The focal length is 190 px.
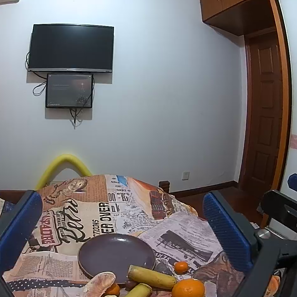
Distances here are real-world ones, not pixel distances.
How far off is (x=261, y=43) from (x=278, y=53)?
29.4 cm

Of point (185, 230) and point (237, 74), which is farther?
point (237, 74)

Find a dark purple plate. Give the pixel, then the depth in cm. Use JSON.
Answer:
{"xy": [114, 253], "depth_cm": 46.2}

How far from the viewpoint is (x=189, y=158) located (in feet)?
6.982

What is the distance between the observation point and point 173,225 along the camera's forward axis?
0.627 m

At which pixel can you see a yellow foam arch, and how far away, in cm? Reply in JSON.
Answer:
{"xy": [66, 159], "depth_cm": 156.8}

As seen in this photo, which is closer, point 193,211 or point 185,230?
point 185,230

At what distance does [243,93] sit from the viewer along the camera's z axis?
2274 mm

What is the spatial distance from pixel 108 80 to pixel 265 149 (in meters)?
1.911

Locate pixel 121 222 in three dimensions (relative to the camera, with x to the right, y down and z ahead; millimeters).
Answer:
(-87, 263, 643)

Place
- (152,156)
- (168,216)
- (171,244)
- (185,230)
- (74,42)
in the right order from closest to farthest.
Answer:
1. (171,244)
2. (185,230)
3. (168,216)
4. (74,42)
5. (152,156)

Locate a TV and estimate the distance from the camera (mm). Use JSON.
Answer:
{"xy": [71, 48], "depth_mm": 1360}

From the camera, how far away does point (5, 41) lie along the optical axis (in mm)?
1160

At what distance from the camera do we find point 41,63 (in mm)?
1290

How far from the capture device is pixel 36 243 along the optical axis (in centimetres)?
42.2

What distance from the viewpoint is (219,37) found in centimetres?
200.7

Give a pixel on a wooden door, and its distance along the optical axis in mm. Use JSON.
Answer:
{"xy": [264, 116], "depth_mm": 2007}

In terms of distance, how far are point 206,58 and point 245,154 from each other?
128.9cm

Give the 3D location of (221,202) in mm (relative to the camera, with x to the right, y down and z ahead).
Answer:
(44, 32, 107)

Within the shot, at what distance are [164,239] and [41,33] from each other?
169.1 cm

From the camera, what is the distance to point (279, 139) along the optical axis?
182.3 cm
